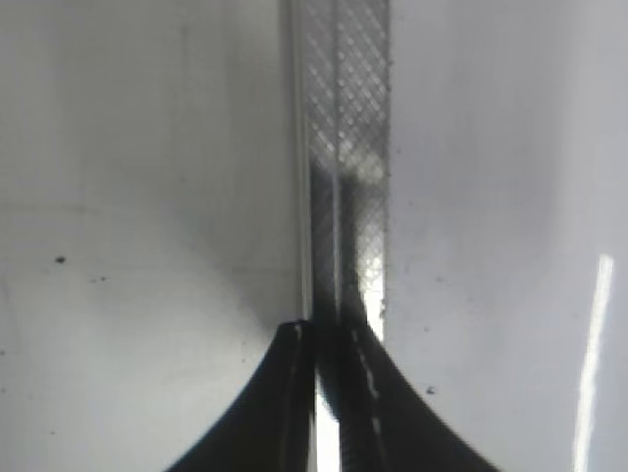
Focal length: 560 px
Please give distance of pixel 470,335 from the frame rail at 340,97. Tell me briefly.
Roughly 0.064 m in a straight line.
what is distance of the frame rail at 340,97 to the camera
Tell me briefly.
Roughly 0.109 m from the viewpoint.
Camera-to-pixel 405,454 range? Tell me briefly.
0.073 m.
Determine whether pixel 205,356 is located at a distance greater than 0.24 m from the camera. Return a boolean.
false
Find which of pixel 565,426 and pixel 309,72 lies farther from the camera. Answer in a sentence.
I'd go with pixel 565,426.
